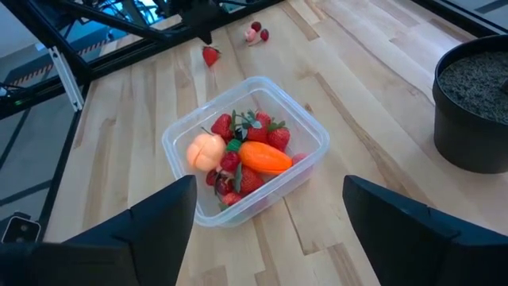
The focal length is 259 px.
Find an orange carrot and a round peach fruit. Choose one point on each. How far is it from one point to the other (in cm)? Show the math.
Orange carrot: at (264, 156), depth ≈ 31.9 cm
Round peach fruit: at (205, 149), depth ≈ 34.1 cm
Gap across the image ≈ 7.8 cm
Depth gap = 34.1 - 31.9 = 2.2 cm
Straight-line distance = sqrt(gap across the image^2 + depth gap^2) = sqrt(7.8^2 + 2.2^2) = 8.1 cm
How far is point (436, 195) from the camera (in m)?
0.27
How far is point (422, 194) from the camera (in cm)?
27.5
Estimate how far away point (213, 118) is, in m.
0.37
